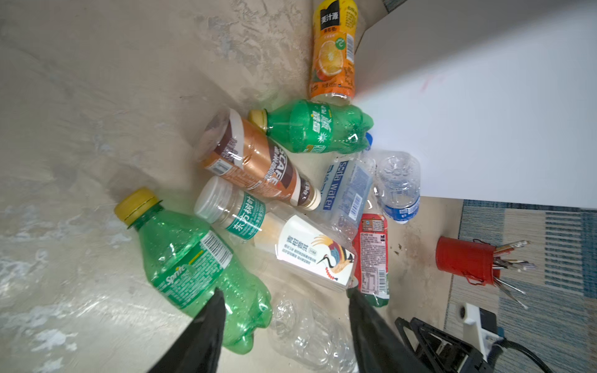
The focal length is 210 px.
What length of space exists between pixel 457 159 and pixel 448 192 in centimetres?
9.7

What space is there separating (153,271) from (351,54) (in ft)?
1.030

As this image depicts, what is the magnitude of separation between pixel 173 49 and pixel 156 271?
19.6 cm

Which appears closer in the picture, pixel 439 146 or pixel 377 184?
pixel 439 146

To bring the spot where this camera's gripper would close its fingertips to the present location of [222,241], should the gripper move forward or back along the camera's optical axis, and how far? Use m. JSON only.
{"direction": "forward", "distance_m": 0.096}

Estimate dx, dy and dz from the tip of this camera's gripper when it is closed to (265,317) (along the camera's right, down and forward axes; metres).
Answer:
(-0.019, 0.066, 0.097)

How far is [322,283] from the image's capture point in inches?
9.80

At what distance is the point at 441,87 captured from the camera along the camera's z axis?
224mm

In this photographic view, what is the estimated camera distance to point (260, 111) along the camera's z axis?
230mm

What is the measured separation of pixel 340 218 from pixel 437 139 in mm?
167

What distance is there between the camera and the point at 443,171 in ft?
1.080

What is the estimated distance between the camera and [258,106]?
26.4 cm

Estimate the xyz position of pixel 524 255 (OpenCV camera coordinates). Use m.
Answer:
(0.695, 0.205, 0.610)

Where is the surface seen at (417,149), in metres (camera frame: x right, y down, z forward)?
(0.199, -0.044, 0.317)

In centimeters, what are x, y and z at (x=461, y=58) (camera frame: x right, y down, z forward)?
(16.7, -10.9, 19.9)

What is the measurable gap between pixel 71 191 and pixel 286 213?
0.591 feet

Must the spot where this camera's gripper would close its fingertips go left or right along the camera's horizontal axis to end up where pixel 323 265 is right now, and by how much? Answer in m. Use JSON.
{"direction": "right", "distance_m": 0.043}

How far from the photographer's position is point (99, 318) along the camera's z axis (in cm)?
17.5

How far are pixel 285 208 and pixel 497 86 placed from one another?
0.233m

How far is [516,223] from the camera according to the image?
659 millimetres

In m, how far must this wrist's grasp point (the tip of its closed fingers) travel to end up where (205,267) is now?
0.099

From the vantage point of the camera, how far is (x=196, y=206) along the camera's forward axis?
0.639 ft

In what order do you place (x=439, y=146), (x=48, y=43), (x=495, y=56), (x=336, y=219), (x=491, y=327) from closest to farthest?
(x=48, y=43), (x=495, y=56), (x=336, y=219), (x=439, y=146), (x=491, y=327)

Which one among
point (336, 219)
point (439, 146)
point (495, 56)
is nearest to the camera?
point (495, 56)

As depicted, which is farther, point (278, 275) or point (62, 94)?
point (278, 275)

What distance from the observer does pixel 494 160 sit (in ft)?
0.885

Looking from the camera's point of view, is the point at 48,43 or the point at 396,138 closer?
the point at 48,43
